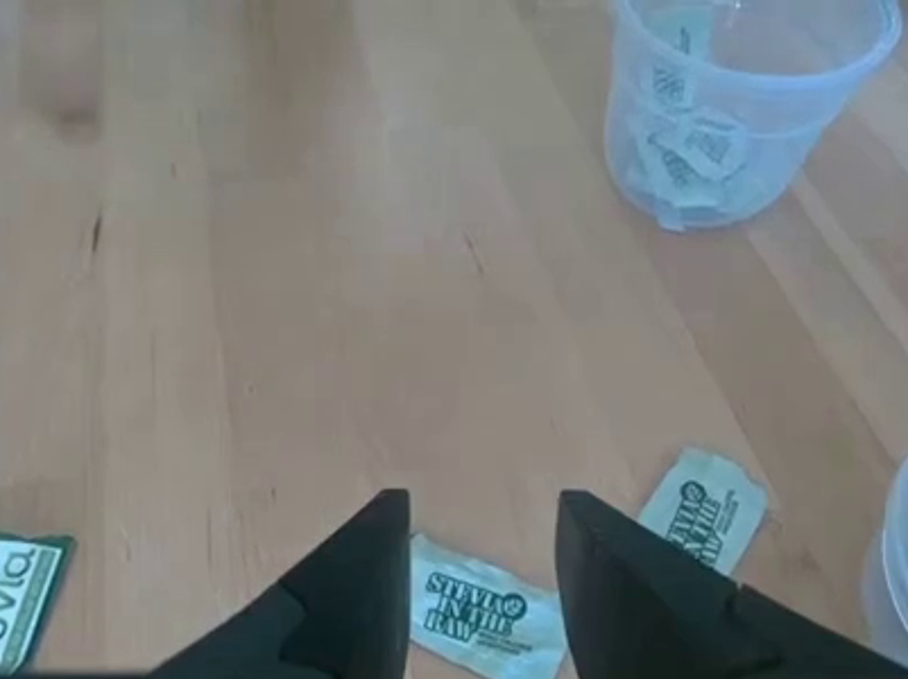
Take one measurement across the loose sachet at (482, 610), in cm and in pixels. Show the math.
Actual size ≈ 3.4 cm
Endpoints: (458, 665), (501, 571)
Size in pixels = √((501 − 458)² + (665 − 571)²) = 103 px
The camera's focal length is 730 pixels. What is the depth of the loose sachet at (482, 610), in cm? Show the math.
Depth = focal length × actual size / size in pixels = 730 × 3.4 / 103 = 24.1 cm
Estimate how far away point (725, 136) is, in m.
0.276
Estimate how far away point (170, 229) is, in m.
0.336
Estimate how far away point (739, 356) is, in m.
0.291
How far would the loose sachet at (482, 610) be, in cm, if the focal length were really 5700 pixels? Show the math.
Depth = focal length × actual size / size in pixels = 5700 × 3.4 / 103 = 188.2 cm
